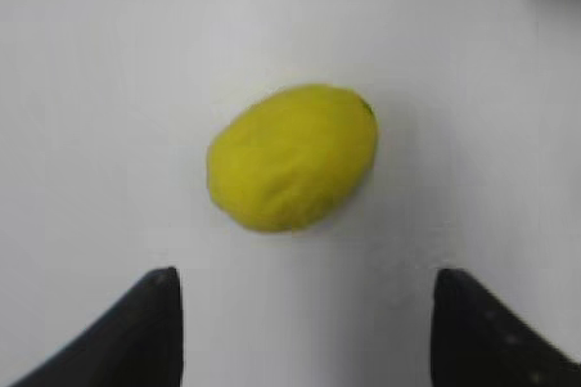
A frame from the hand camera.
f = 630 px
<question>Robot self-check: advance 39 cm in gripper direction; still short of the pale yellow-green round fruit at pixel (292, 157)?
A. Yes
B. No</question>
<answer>B</answer>
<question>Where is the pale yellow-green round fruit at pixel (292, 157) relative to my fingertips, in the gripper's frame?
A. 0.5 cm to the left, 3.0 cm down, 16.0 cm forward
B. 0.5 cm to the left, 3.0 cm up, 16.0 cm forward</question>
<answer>A</answer>
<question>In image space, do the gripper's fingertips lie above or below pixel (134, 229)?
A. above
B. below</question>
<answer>B</answer>
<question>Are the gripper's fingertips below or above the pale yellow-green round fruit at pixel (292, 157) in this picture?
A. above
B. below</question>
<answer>B</answer>
